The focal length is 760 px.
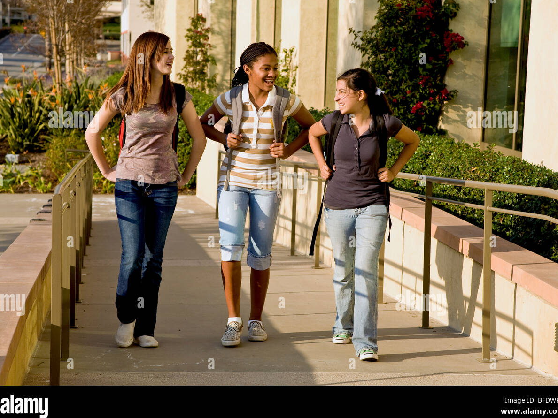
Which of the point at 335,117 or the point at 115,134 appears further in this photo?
the point at 115,134

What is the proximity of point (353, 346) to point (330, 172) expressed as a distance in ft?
3.77

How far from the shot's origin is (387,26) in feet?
34.3

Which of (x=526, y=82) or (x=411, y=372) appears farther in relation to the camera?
(x=526, y=82)

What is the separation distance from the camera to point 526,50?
9184 millimetres

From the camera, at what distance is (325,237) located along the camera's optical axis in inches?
317

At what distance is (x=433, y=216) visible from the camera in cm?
614

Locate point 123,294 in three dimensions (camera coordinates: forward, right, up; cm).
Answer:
(472, -96, -53)

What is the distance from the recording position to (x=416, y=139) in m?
4.87

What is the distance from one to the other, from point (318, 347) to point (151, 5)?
4917 centimetres

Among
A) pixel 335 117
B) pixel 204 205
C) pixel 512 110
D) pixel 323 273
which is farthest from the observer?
pixel 204 205

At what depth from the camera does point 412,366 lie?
468 cm

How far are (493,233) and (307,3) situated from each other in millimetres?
7665

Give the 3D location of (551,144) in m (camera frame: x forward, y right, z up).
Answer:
(7.36, 2.63, 0.63)

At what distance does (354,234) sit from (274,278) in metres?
2.45

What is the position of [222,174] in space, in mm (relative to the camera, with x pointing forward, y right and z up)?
(4961, -365, 226)

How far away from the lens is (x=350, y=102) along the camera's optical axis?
470 cm

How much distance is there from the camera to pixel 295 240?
871cm

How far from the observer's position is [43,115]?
16054mm

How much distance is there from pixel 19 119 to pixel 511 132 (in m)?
10.7

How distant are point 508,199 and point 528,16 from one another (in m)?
4.08

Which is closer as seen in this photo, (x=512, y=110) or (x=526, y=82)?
(x=526, y=82)

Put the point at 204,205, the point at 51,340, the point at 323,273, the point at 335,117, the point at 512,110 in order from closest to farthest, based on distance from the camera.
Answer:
1. the point at 51,340
2. the point at 335,117
3. the point at 323,273
4. the point at 512,110
5. the point at 204,205
